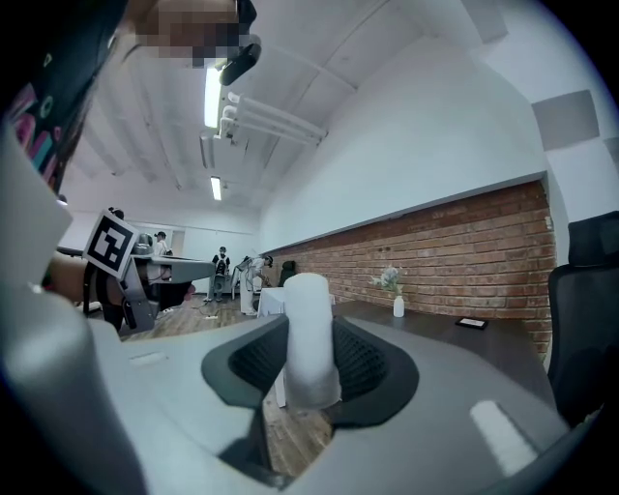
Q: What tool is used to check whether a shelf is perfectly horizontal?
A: A spirit level
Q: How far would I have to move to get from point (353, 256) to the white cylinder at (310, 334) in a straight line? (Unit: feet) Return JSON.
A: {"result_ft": 4.2}
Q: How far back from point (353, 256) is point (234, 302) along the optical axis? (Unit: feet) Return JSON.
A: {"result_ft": 7.0}
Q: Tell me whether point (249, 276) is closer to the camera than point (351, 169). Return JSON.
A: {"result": false}
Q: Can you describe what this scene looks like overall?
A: This is a wide fisheye view of a bright indoor room with a white ceiling, strip lights and a wall that is brick below and white above. In the foreground, dark gripper fingers surround a white cylindrical object, with a table nearby holding a white vase of flowers. Some people and equipment can be seen in the background.
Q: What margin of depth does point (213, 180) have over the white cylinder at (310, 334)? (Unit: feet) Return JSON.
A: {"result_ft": 8.7}
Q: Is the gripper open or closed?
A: Closed around a white object
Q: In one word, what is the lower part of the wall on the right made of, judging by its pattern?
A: Brick
